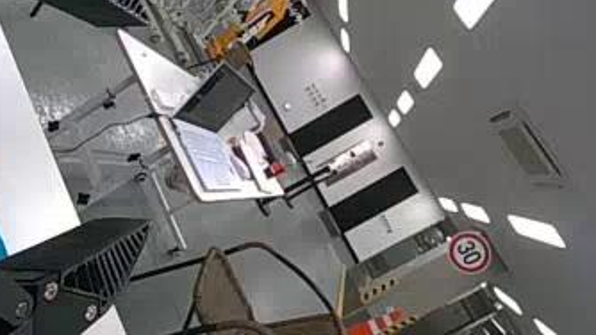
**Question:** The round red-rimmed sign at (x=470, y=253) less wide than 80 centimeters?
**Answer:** Yes

